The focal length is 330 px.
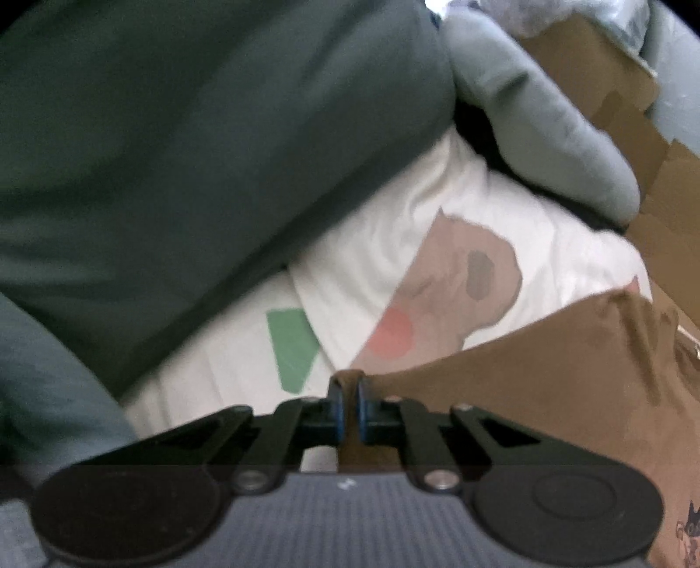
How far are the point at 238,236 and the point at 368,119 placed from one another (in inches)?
3.93

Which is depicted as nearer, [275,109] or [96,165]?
[96,165]

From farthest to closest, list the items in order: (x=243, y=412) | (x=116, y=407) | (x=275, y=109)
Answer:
(x=275, y=109) > (x=116, y=407) > (x=243, y=412)

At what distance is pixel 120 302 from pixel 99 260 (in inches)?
0.98

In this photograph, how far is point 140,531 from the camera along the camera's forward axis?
0.037 metres

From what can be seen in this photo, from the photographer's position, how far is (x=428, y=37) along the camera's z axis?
0.169 metres

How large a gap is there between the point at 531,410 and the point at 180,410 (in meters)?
0.194

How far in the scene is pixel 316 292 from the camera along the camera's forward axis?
0.209 meters

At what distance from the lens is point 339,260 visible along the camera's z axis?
8.16 inches

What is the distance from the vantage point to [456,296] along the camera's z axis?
0.632 ft

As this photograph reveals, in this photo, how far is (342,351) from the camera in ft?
0.616

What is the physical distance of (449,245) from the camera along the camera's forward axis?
20.0 centimetres

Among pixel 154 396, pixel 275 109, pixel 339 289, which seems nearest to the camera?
pixel 275 109

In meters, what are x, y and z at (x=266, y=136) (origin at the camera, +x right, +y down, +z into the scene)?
(-0.038, -0.085, 0.139)

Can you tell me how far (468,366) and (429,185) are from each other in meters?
0.128

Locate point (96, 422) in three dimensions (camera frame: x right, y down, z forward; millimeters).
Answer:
(-106, 49, 101)

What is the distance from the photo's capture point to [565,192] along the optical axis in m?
0.221

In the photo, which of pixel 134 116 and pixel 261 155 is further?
pixel 261 155

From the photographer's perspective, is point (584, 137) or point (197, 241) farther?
point (584, 137)

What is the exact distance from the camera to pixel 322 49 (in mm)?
128

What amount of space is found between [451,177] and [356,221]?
91 mm

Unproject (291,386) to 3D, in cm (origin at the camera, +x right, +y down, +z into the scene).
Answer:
(-2.9, 4.3, 17.3)

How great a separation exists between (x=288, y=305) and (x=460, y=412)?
0.140 m
